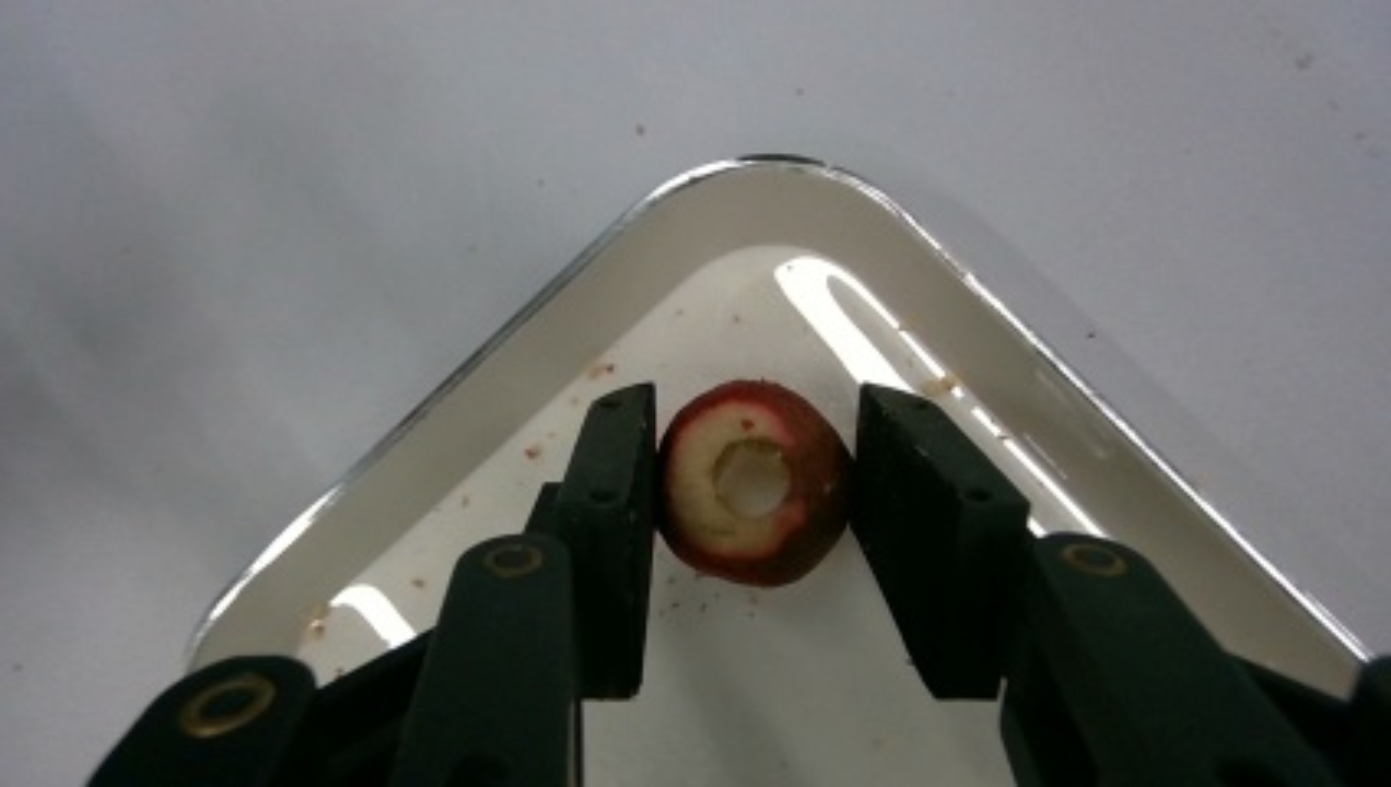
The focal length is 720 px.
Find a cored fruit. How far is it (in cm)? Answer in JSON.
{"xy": [756, 457], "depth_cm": 8.2}
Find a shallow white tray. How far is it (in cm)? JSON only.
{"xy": [766, 273], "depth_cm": 12.5}
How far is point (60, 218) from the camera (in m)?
0.16
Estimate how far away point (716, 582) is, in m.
0.12
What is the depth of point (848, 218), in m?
0.11
